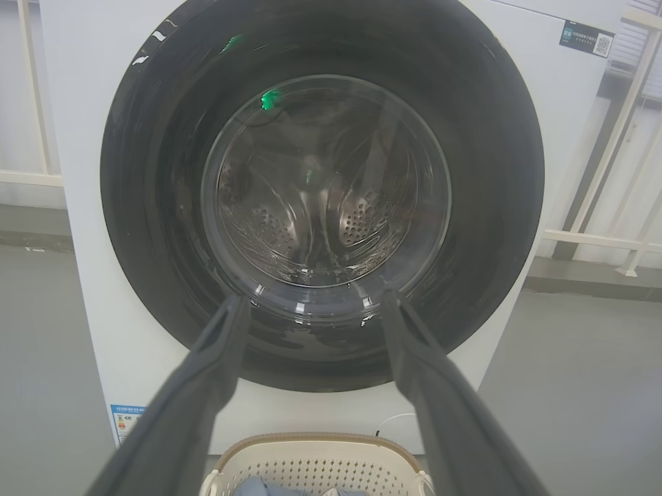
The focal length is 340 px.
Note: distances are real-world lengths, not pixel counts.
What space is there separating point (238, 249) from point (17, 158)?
1234mm

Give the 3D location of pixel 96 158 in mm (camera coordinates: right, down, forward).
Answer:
(-248, -95, 355)

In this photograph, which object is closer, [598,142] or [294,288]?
[294,288]

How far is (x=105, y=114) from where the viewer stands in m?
0.342

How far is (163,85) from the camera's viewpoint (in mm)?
318

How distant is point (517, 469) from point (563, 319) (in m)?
1.436

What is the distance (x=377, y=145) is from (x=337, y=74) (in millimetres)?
96

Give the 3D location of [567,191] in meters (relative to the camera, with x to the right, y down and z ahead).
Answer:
(1.001, -0.236, 1.444)

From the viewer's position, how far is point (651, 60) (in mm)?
1196

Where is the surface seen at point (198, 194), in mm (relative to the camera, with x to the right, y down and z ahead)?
(-152, -60, 388)

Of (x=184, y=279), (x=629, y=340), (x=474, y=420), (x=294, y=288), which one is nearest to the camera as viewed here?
(x=474, y=420)

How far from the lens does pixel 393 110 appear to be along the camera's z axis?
37.2 centimetres

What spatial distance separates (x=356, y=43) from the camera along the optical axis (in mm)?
322

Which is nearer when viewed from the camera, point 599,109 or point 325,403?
point 325,403

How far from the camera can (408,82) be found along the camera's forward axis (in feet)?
1.123

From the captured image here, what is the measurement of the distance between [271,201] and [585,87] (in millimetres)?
394

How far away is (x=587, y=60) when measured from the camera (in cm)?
37.7

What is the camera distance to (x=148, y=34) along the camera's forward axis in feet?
1.061

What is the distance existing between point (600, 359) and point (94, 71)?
136.4cm

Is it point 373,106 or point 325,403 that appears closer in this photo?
point 373,106

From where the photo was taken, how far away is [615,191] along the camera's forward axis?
143.5 cm

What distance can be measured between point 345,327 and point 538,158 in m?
0.298

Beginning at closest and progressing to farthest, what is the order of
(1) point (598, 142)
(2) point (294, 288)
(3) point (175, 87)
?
1. (3) point (175, 87)
2. (2) point (294, 288)
3. (1) point (598, 142)
